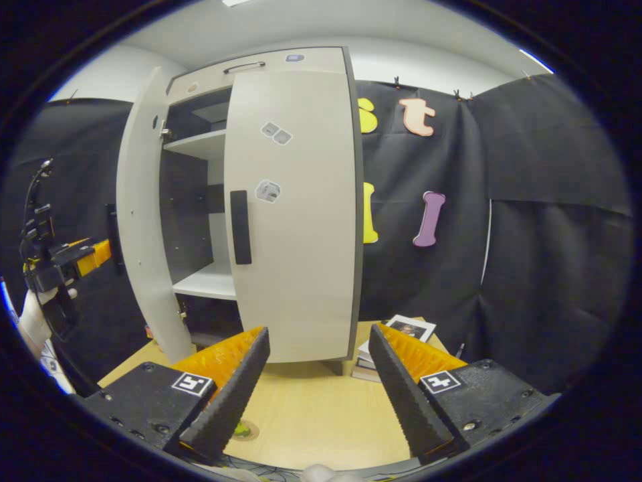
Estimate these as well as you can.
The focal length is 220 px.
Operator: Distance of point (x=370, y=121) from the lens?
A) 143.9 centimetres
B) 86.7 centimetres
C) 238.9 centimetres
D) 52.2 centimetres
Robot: B) 86.7 centimetres
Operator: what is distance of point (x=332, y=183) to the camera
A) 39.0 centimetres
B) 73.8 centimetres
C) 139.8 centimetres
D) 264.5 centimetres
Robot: A) 39.0 centimetres
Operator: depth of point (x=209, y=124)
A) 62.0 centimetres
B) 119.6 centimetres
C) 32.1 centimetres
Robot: A) 62.0 centimetres
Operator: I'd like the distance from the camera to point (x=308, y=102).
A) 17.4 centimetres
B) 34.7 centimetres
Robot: B) 34.7 centimetres
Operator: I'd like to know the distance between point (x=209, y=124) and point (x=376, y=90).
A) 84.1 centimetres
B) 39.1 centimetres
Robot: A) 84.1 centimetres
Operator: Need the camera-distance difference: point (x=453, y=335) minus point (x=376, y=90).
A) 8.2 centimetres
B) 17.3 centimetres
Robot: B) 17.3 centimetres
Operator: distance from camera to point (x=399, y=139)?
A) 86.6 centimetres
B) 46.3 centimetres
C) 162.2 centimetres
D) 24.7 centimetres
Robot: A) 86.6 centimetres
